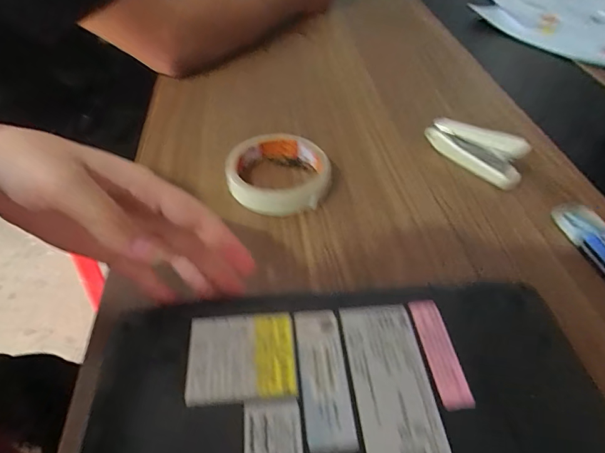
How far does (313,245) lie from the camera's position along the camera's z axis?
313 mm

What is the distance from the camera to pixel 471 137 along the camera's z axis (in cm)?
37.7

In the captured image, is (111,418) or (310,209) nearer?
(111,418)

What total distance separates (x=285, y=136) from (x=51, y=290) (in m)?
1.18

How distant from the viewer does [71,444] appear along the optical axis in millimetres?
209

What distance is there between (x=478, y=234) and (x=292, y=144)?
0.18m

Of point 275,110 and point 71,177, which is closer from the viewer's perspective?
point 71,177

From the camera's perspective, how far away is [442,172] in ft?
1.27

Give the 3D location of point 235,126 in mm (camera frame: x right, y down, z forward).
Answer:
(-88, -131, 528)

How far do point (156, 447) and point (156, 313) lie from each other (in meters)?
0.07

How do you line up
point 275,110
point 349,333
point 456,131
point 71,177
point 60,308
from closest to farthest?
point 71,177, point 349,333, point 456,131, point 275,110, point 60,308

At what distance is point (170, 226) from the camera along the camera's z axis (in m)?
0.23

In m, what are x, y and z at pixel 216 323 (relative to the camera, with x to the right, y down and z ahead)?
(-0.048, 0.054, 0.223)

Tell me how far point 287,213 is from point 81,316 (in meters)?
1.17

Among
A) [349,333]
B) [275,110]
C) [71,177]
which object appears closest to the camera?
[71,177]

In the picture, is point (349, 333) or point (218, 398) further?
point (349, 333)

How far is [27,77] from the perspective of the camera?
1.881ft

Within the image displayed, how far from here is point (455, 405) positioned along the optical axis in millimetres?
200

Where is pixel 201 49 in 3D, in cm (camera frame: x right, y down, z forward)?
(-12.1, -21.4, 48.4)

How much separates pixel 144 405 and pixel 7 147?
0.14 m

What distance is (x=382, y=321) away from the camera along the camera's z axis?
0.23 metres

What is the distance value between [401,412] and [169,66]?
459 millimetres

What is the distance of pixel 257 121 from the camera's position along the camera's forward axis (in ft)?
1.69
